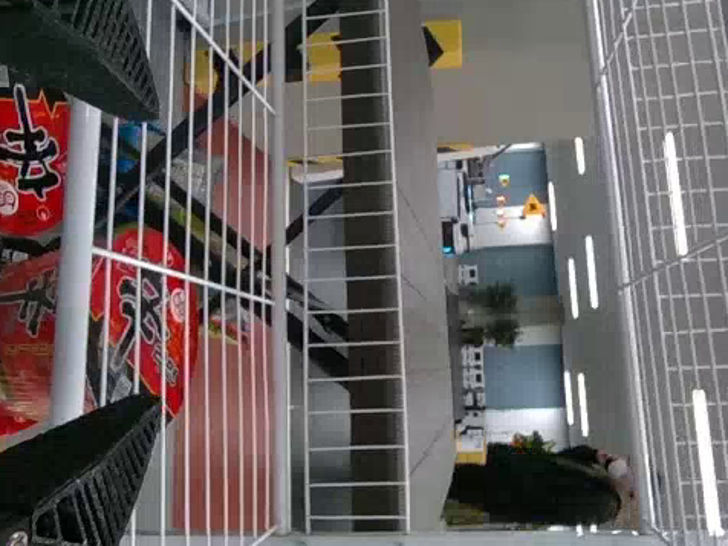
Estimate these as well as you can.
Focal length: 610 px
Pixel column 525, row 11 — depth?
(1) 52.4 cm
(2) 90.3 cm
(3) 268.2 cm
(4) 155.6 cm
4
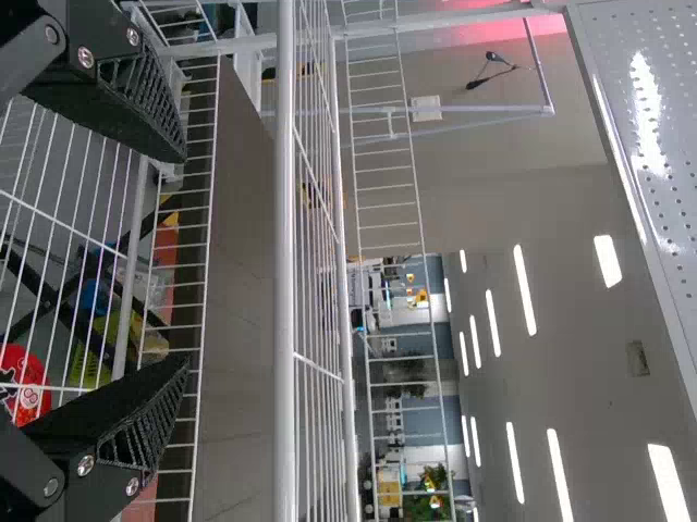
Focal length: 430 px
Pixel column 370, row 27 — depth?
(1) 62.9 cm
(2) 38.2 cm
1
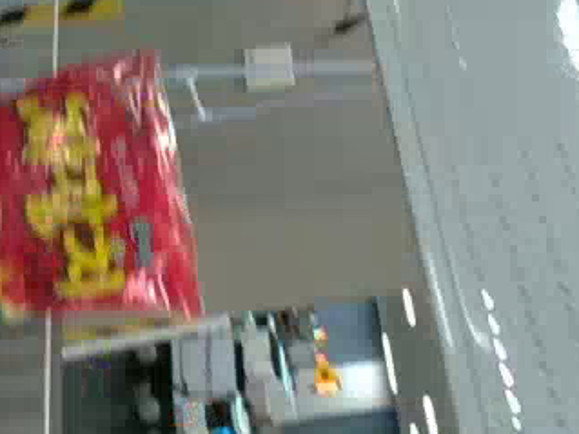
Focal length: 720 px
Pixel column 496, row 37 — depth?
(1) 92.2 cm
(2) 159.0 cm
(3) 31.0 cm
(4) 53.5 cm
4
